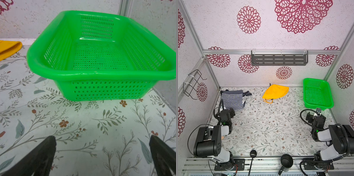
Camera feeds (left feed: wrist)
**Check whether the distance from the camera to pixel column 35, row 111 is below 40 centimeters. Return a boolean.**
True

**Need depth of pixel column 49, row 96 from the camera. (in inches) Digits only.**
9.1

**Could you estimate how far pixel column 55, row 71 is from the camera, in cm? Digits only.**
12.9

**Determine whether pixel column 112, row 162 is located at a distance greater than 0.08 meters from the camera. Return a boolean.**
True

